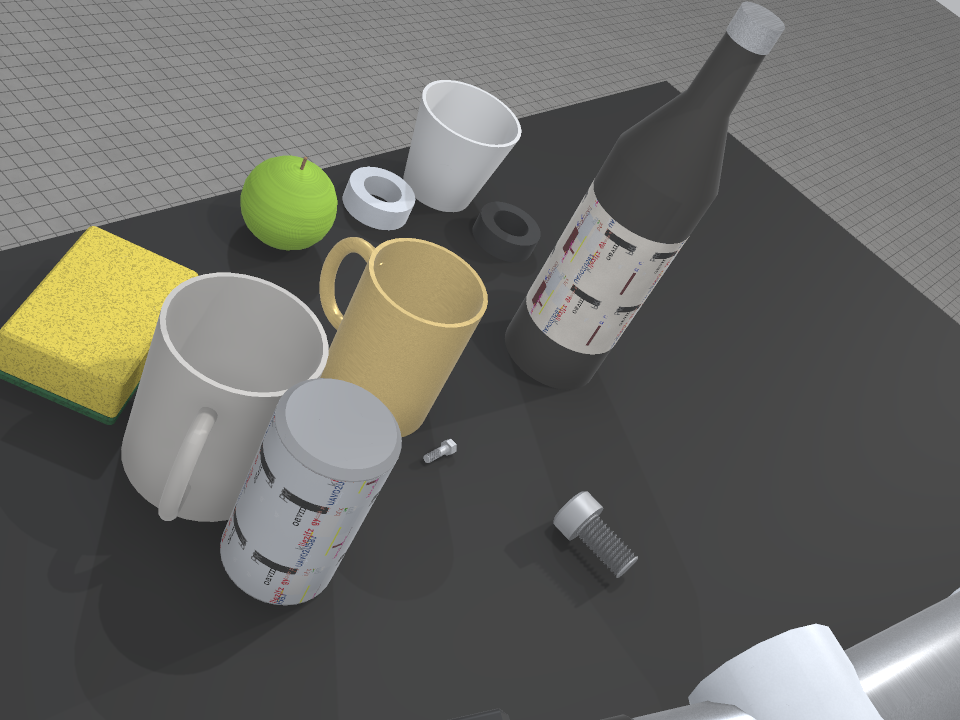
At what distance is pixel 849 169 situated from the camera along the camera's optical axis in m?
3.10

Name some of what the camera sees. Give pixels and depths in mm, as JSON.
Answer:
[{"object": "sponge", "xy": [90, 325], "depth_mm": 641}, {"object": "bolt", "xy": [440, 451], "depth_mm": 728}]

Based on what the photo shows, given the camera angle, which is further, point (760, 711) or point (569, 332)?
point (569, 332)

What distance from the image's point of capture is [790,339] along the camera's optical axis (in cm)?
101.0

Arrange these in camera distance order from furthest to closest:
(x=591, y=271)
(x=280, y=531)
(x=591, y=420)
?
(x=591, y=420) > (x=591, y=271) > (x=280, y=531)

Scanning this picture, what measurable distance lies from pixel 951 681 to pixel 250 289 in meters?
0.40

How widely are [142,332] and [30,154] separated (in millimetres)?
1321

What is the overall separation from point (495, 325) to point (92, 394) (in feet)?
1.07

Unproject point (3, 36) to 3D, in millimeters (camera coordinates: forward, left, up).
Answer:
(2001, 862, 585)

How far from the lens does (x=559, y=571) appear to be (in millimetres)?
707

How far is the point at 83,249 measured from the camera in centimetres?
68.1

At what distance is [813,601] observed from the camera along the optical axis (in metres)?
0.78

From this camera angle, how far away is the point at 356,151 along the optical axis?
2.20 m

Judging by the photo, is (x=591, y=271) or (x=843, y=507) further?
(x=843, y=507)

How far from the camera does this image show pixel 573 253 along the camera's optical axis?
76.6 centimetres

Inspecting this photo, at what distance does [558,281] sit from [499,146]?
15.5 cm

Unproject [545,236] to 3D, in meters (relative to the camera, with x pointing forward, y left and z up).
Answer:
(0.966, -0.057, 0.108)

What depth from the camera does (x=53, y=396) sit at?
0.64 metres
